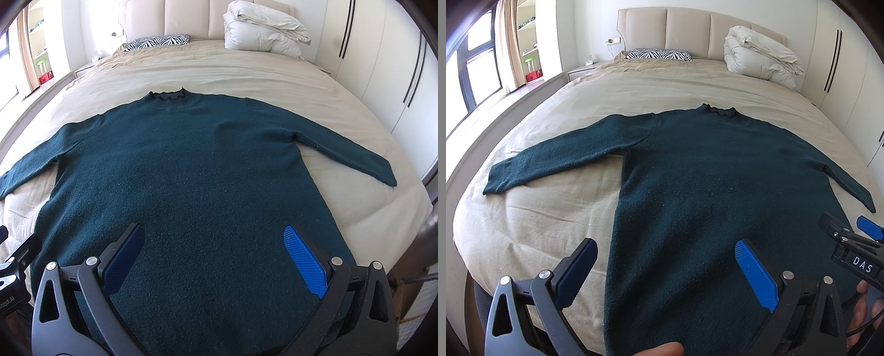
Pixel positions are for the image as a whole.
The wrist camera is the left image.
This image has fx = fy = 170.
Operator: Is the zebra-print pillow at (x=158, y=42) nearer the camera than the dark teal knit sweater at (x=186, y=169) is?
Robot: no
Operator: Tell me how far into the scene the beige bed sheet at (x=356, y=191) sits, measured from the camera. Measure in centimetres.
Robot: 28.1 cm
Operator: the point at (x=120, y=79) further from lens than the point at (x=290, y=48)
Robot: no
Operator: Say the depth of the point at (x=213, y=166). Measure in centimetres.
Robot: 29.2 cm
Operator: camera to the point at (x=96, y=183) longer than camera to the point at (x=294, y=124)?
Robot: no
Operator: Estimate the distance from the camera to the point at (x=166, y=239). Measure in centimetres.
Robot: 21.0 cm
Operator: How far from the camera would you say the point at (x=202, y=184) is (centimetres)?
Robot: 26.8 cm
